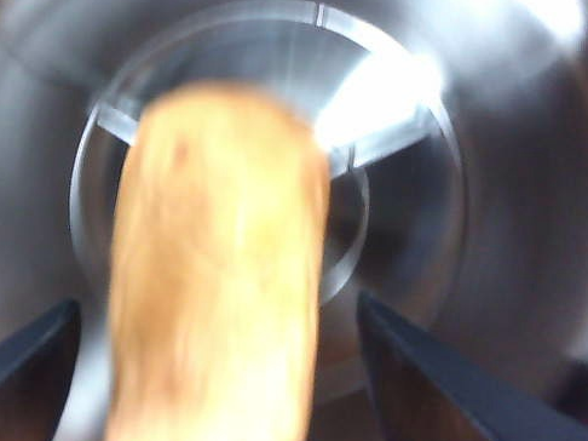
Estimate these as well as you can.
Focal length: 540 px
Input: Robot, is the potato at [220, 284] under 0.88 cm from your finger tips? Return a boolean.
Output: false
